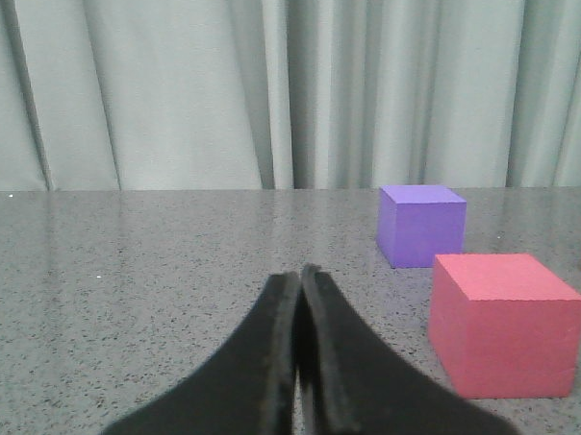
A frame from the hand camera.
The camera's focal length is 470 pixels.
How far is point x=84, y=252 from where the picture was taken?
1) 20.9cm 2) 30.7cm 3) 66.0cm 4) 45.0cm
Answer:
4
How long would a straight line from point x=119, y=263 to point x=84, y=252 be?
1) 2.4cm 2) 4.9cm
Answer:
2
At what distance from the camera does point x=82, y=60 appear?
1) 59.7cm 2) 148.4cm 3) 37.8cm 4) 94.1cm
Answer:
1
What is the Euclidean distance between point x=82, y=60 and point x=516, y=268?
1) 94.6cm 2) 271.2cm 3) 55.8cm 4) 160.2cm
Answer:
3
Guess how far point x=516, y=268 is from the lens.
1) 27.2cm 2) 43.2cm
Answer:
1
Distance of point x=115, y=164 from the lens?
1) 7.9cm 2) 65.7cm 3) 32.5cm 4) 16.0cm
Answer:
2
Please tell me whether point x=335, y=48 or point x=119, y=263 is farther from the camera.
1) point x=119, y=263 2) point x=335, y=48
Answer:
2
